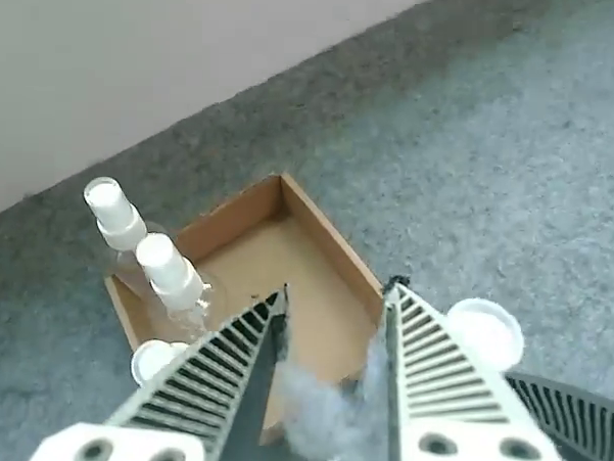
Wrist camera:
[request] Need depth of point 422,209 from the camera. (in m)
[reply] Roughly 0.374 m.
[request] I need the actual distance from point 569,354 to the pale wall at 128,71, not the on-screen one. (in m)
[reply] I'd say 0.407 m.
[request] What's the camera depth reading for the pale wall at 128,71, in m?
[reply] I'd estimate 0.405 m.
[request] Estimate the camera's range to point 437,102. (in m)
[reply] Close to 0.436 m.
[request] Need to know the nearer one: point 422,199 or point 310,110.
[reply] That's point 422,199.
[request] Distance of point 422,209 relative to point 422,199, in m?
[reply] About 0.009 m, straight-line.
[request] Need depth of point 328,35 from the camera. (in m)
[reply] 0.487 m from the camera.
